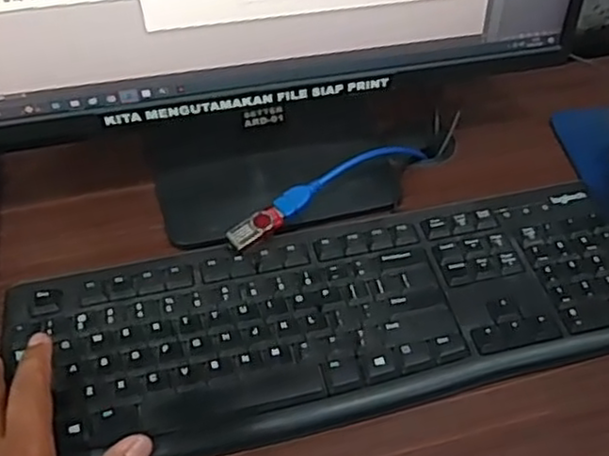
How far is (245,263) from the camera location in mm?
488

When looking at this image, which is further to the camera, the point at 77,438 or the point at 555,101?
the point at 555,101

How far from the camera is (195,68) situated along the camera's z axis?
0.500 metres

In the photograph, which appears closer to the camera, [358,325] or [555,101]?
[358,325]

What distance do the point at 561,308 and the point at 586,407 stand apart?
0.069 meters

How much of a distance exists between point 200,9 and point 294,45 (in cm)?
7.5

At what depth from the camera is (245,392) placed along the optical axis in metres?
0.420

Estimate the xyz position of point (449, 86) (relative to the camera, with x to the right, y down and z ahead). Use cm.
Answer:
(14.1, -13.9, 66.2)

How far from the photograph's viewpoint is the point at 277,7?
1.570ft

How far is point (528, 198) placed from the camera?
1.734ft

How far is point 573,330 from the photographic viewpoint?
17.42 inches

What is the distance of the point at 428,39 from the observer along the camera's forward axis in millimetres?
517

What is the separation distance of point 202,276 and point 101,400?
0.356 feet

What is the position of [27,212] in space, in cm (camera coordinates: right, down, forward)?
(-22.2, -1.2, 56.3)

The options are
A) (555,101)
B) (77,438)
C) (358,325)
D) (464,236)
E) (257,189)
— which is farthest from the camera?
(555,101)

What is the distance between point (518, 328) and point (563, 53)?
0.252m

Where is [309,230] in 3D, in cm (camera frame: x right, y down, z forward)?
(0.4, 0.2, 51.0)

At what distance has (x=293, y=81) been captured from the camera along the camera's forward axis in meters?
0.518

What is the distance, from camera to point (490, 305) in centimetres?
45.7

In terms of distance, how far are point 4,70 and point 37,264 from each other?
0.478 feet

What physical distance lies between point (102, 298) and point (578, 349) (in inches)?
12.56

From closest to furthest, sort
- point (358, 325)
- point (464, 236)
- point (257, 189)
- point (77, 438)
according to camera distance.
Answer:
point (77, 438) < point (358, 325) < point (464, 236) < point (257, 189)

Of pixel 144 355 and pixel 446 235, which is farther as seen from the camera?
pixel 446 235
